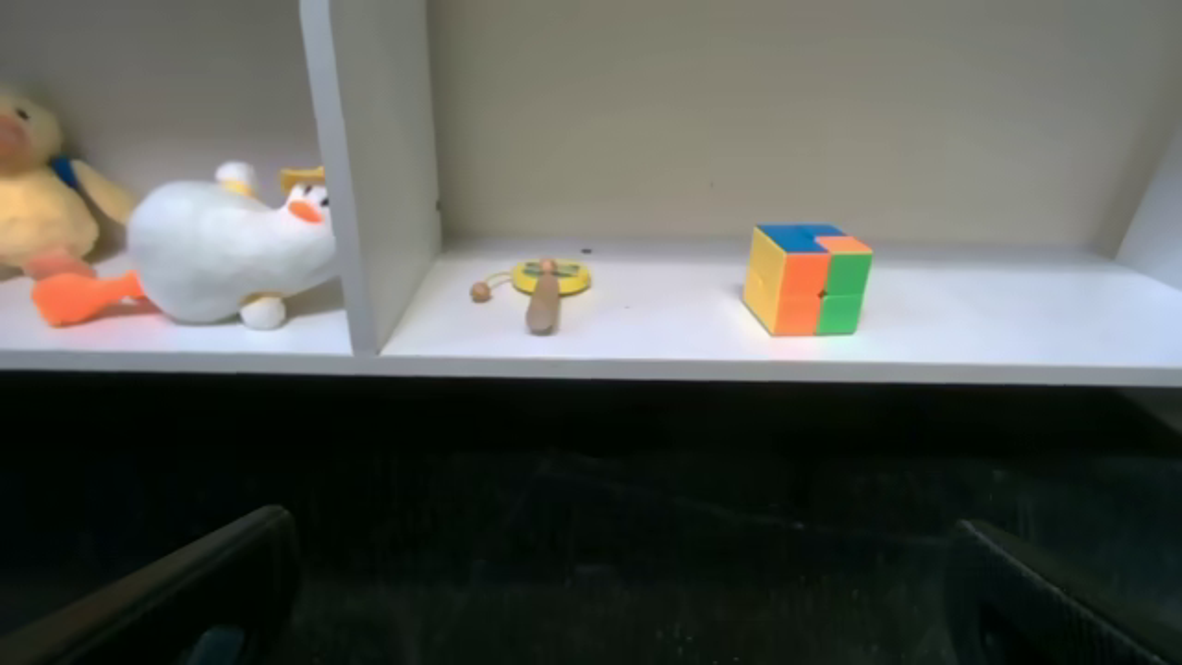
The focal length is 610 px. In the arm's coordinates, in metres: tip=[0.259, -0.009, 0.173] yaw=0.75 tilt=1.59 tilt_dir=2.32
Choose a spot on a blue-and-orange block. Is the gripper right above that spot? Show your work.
Blue-and-orange block: pixel (809, 261)
Spot straight below the gripper: below the picture
Offset right in the picture ~ 0.112 m
Offset up in the picture ~ 0.232 m
Picture right, in the arm's axes = (cos(yaw), sin(yaw)) = (cos(0.75), sin(0.75)) = (0.732, 0.682)
Picture up, in the arm's axes = (-sin(yaw), cos(yaw)) = (-0.682, 0.732)
Move = offset right * picture right + offset up * picture up = 0.112 * (0.732, 0.682) + 0.232 * (-0.682, 0.732) = (-0.076, 0.246) m
Goal = tip + move = (0.259, -0.009) + (-0.076, 0.246) = (0.183, 0.237) m
Length of the move = sqrt((-0.076)**2 + 0.246**2) = 0.257 m
Lined up (within 0.02 m)? 0.257 >= 0.02, so no
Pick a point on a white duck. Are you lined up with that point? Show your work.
White duck: pixel (228, 255)
Spot straight below the gripper: below the picture
Offset right in the picture ~ -0.190 m
Offset up in the picture ~ 0.220 m
Picture right, in the arm's axes = (cos(yaw), sin(yaw)) = (cos(0.75), sin(0.75)) = (0.732, 0.682)
Picture up, in the arm's axes = (-sin(yaw), cos(yaw)) = (-0.682, 0.732)
Move = offset right * picture right + offset up * picture up = -0.190 * (0.732, 0.682) + 0.220 * (-0.682, 0.732) = (-0.289, 0.031) m
Goal = tip + move = (0.259, -0.009) + (-0.289, 0.031) = (-0.030, 0.022) m
Length of the move = sqrt((-0.289)**2 + 0.031**2) = 0.291 m
Lined up (within 0.02 m)? 0.291 >= 0.02, so no
